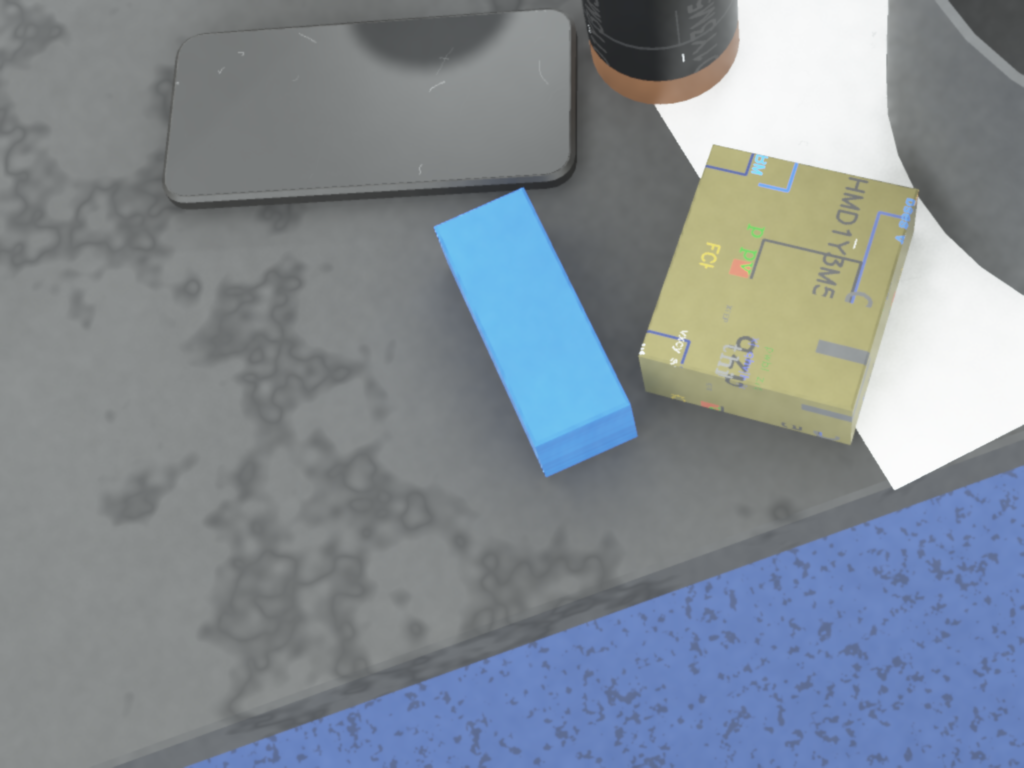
Input: How far from the camera would you say the box at column 779, row 292 is? Answer in a sentence.
Output: The camera is separated from the box at column 779, row 292 by 0.565 meters.
Input: What's the straight distance from the box at column 779, row 292 over to the phone at column 373, row 110? Answer in a sentence.
Output: The direct distance between the box at column 779, row 292 and the phone at column 373, row 110 works out to 0.168 meters.
Input: Between pixel column 260, row 91 and the block at column 536, row 332, how far is it? Reply in plain English.
Output: Straight-line distance, the block at column 536, row 332 to pixel column 260, row 91: 0.155 meters.
Input: How far is pixel column 869, row 286 from pixel column 943, row 149? Answer in a sentence.
Output: A string stretched from pixel column 869, row 286 to pixel column 943, row 149 would measure 0.048 meters.
Input: For this image, is the block at column 536, row 332 less than 0.3 meters away from the camera?
Output: No
Input: depth of the phone at column 373, row 110
Answer in a sentence.
Output: The phone at column 373, row 110 lies at roughly 0.641 meters from the camera.
Input: what is distance of pixel column 260, row 91 to the camera
Answer in a sentence.
Output: The depth of pixel column 260, row 91 is 0.652 meters.
